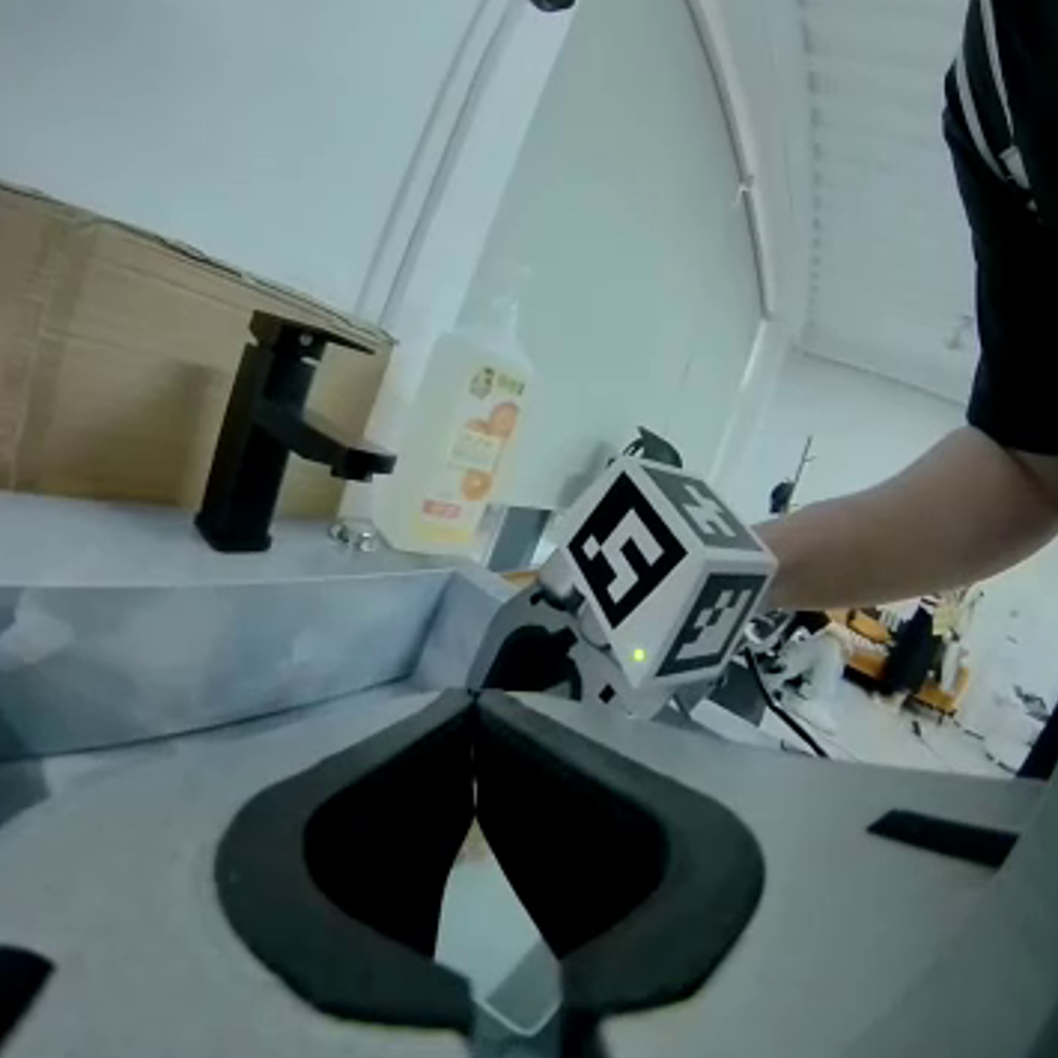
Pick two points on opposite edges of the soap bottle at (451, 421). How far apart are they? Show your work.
Physical size ≈ 10.9 cm
Edge pixels: (412, 405), (514, 449)
Size in the image = sqrt((514 - 412)^2 + (449 - 405)^2) = 111 px
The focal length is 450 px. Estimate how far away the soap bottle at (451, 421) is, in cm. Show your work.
Distance = focal length * physical size / size in the image = 450 * 10.9 / 111 = 44.2 cm
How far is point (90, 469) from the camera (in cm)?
28.1
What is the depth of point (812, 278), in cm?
296.1
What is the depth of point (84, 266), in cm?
23.9
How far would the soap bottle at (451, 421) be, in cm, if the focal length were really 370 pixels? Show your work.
Distance = focal length * physical size / size in the image = 370 * 10.9 / 111 = 36.3 cm
